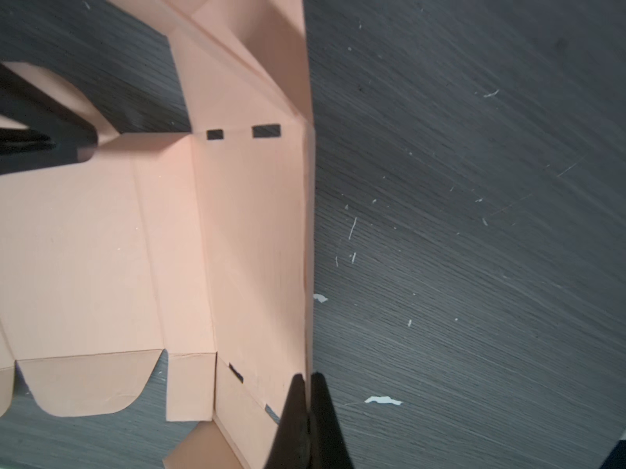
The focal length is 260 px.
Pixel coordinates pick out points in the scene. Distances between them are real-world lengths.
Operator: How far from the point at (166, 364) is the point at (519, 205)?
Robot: I'd say 12 in.
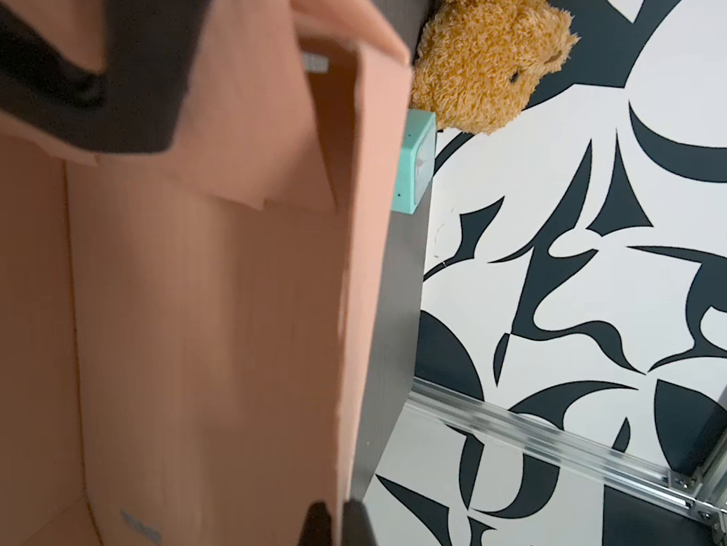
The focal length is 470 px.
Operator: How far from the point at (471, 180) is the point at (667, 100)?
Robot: I'd say 8 in.
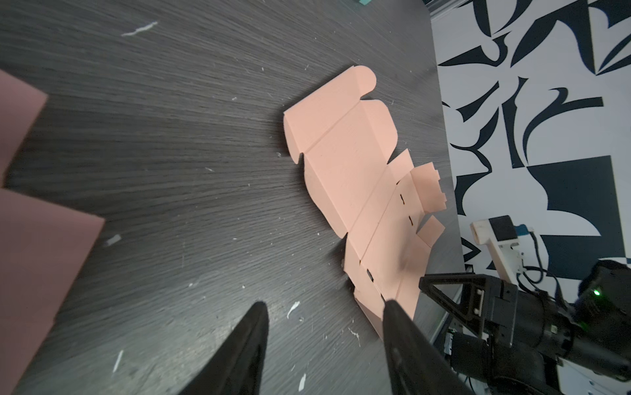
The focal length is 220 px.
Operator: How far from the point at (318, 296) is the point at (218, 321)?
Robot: I'd say 4 in.
